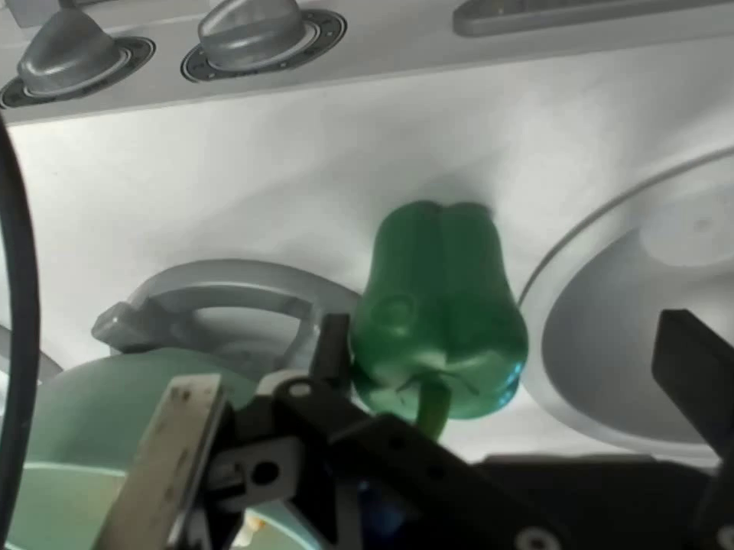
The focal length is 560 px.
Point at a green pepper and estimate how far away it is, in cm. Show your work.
Pixel: (438, 337)
Opposite edges: (350, 342), (511, 294)
Apparent span = √((511 - 350)² + (342 - 294)²) = 168 px
Actual span ≈ 4.2 cm
Distance from the camera = focal length · actual span / apparent span = 560 · 4.2 / 168 = 14.0 cm
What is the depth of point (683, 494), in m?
0.087
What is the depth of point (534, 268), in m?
0.189
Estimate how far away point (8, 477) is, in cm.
13.0
